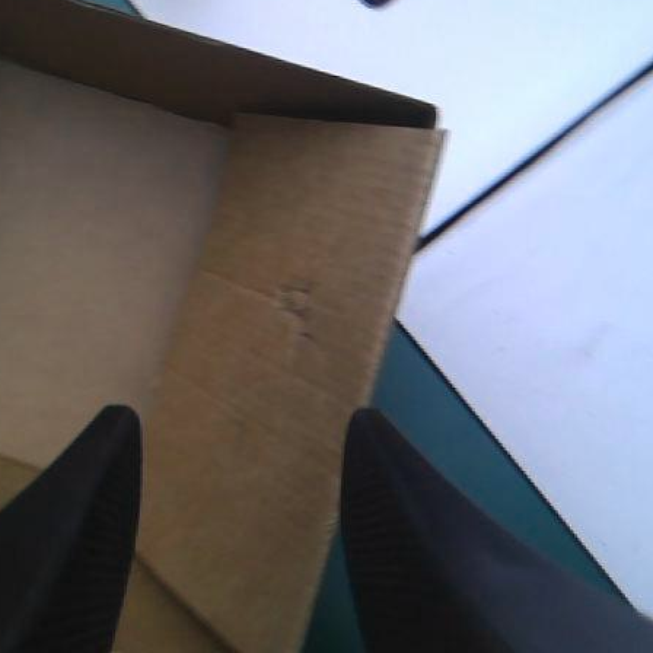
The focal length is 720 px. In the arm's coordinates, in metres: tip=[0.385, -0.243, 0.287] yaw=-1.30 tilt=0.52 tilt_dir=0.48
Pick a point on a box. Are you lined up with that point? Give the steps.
Box: pixel (178, 241)
Spot straight below the gripper: (288, 405)
Gap right in the image: about -0.053 m
Gap up in the image: about 0.077 m
Image right, in the arm's axes = (cos(yaw), sin(yaw)) = (cos(-1.30), sin(-1.30)) = (0.267, -0.964)
Image up, in the arm's axes = (-sin(yaw), cos(yaw)) = (0.964, 0.267)
Move = gap right * image right + gap up * image up = -0.053 * (0.267, -0.964) + 0.077 * (0.964, 0.267) = (0.060, 0.072) m
Goal = tip + move = (0.385, -0.243) + (0.060, 0.072) = (0.445, -0.171) m
Distance to move = sqrt(0.060^2 + 0.072^2) = 0.094 m
Lined up (within 0.02 m)? 0.094 >= 0.02, so no
